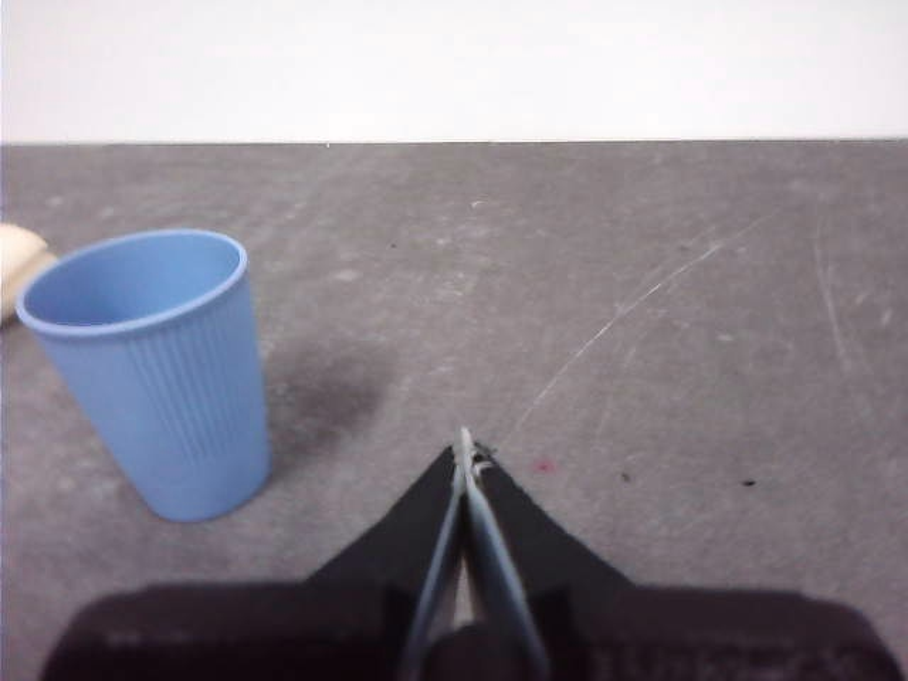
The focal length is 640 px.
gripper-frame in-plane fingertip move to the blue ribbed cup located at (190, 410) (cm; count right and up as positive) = -10.4, -4.1
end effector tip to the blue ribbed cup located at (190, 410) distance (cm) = 15.1
